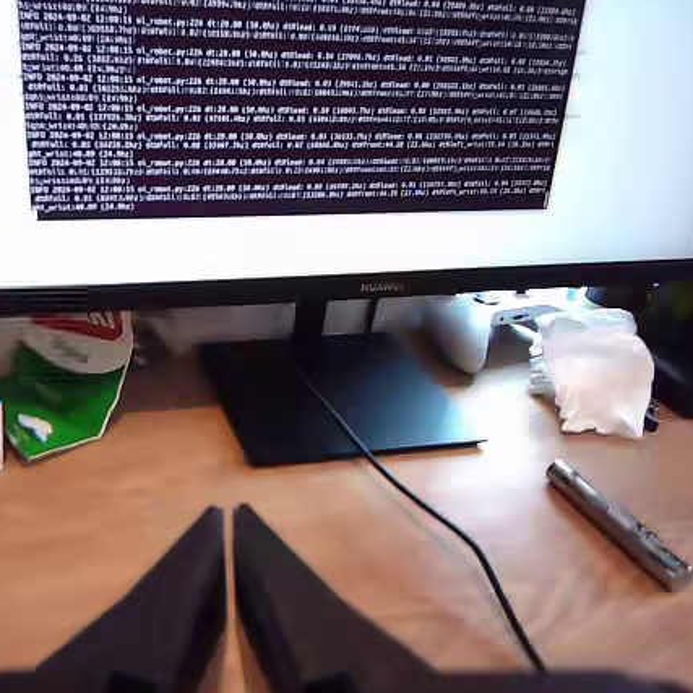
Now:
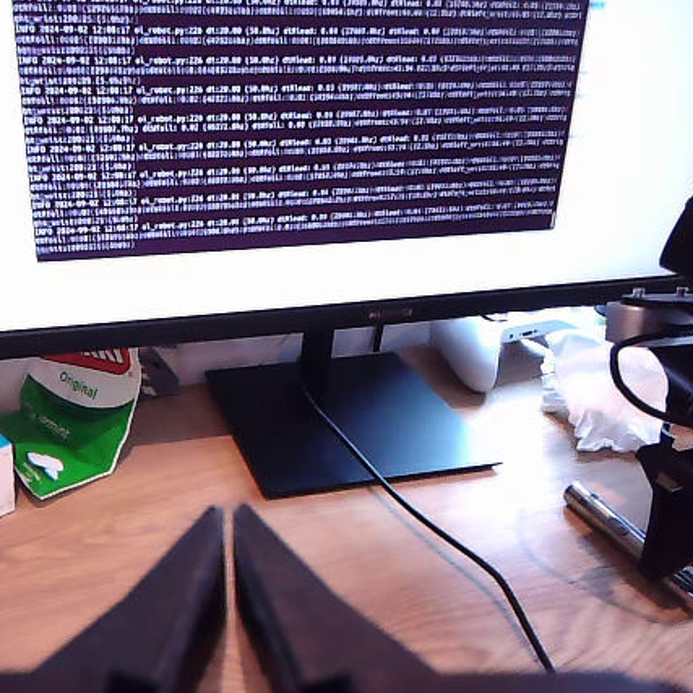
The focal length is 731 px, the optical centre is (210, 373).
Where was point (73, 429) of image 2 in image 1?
[64, 393]
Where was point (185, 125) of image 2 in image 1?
[185, 88]
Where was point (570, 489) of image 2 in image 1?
[552, 467]
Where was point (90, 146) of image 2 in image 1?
[88, 105]
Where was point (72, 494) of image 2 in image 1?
[60, 455]
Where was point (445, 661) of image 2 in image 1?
[423, 630]
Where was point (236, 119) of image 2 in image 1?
[235, 84]
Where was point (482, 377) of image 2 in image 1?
[472, 359]
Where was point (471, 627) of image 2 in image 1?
[448, 595]
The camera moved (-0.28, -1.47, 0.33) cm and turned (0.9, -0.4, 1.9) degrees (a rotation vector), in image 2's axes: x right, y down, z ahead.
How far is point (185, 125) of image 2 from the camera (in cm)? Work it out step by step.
Match in image 1: (185, 88)
Lens distortion: small
Without the rotation = (185, 88) rotated by (-0.9, 0.4, -1.9) degrees = (181, 102)
Parallax in y = 102 - 125 = -23 px
Pixels from centre = 102 - 373 = -271 px
Depth = (focal length * move down - pixels from centre * move ahead) / parallax = (731 * (-1.47) - (-271) * 0.33) / (-23) = (-1074.57 - (-89.43)) / (-23) = -985.14 / (-23) = 42.8 cm
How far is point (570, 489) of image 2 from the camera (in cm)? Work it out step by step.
Match in image 1: (552, 467)
Lens distortion: small
Without the rotation = (552, 467) rotated by (-0.9, 0.4, -1.9) degrees = (562, 467)
Parallax in y = 467 - 489 = -22 px
Pixels from centre = 467 - 373 = 94 px
Depth = (focal length * move down - pixels from centre * move ahead) / parallax = (731 * (-1.47) - 94 * 0.33) / (-22) = (-1074.57 - 31.02) / (-22) = -1105.59 / (-22) = 50.3 cm
